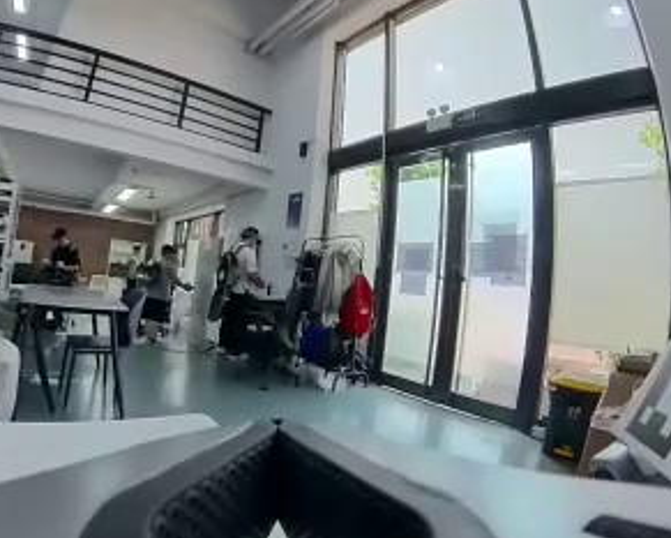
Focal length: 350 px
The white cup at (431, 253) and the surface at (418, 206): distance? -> This image doesn't seem to have a white cup in it.
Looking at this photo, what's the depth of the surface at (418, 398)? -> Its depth is about 3.29 m.
